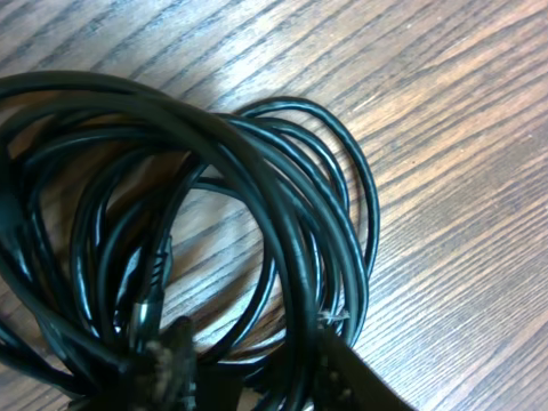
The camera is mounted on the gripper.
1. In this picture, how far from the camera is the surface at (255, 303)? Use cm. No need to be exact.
14cm
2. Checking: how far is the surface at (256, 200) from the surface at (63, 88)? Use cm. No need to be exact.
7cm
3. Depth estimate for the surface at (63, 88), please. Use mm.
101mm
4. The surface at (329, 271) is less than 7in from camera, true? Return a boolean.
true
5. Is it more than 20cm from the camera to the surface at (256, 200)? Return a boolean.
false
